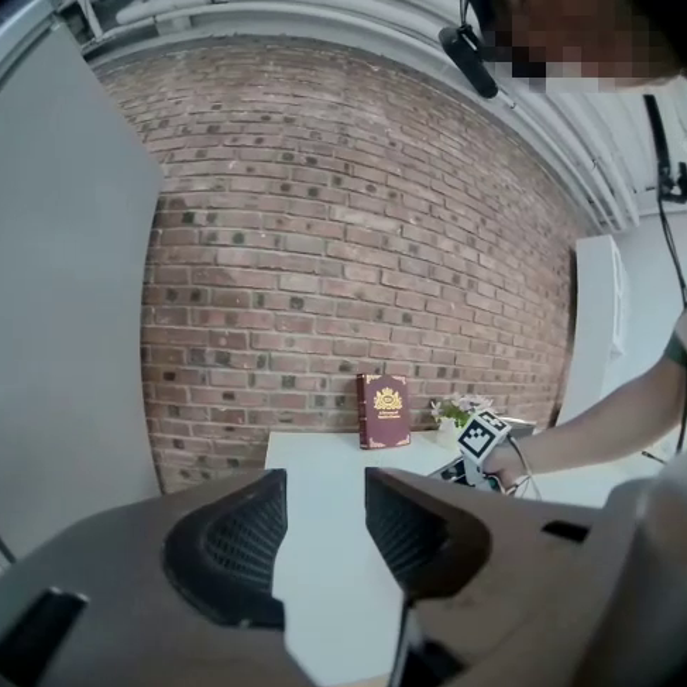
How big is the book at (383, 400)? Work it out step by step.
Physical size ~ 21.4 cm
Opposite edges: (383, 375), (383, 447)
Size in pixels = 447 - 375 = 72 px
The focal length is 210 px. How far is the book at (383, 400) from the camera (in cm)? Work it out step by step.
Depth = focal length * physical size / size in pixels = 210 * 21.4 / 72 = 62.4 cm
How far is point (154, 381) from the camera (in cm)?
55.3
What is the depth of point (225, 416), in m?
0.61
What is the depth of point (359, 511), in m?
0.36
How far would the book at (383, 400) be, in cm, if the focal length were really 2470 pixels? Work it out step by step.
Depth = focal length * physical size / size in pixels = 2470 * 21.4 / 72 = 734.1 cm
